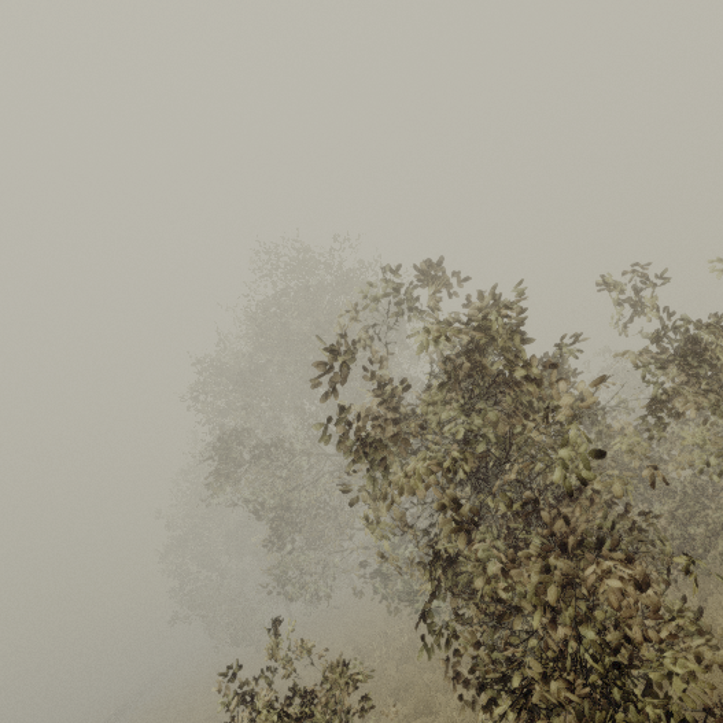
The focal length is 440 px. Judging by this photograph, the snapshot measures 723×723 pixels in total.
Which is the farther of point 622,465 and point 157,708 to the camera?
point 157,708

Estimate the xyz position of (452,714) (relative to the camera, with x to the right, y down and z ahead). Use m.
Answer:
(2.17, 8.36, 10.50)

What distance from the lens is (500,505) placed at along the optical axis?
5.37 metres

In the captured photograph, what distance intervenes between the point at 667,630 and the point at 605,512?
4.86ft

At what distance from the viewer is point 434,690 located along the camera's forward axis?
1140cm

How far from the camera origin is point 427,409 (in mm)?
5279

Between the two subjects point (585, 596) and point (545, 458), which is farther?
point (545, 458)

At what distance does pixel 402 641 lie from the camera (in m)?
17.0

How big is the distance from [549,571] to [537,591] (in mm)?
335

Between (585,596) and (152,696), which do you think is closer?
(585,596)

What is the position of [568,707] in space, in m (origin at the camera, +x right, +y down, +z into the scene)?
(1.82, 3.02, 3.83)

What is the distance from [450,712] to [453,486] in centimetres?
917

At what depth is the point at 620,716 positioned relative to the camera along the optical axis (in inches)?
162

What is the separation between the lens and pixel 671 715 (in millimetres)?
4123

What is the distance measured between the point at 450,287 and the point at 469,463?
3223 millimetres

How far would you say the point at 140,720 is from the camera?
28979mm

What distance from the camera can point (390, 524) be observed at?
677 centimetres

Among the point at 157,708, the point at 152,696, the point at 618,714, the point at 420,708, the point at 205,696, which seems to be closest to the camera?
the point at 618,714

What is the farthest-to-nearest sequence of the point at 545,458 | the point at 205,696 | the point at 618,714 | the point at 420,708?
the point at 205,696
the point at 420,708
the point at 545,458
the point at 618,714

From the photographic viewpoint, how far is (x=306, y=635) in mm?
29101
